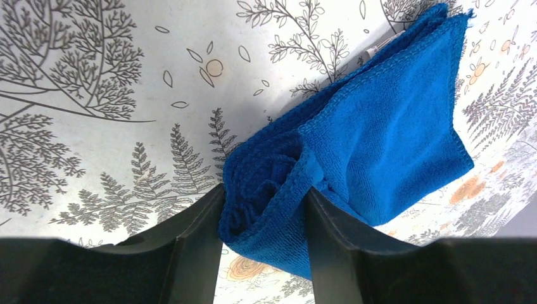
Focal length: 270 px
Centering the tool tip on the blue towel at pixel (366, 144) calls for a sideways translation of 6.2 centimeters to the right.
The axial distance from the jaws to the blue towel is 3.2 centimeters.
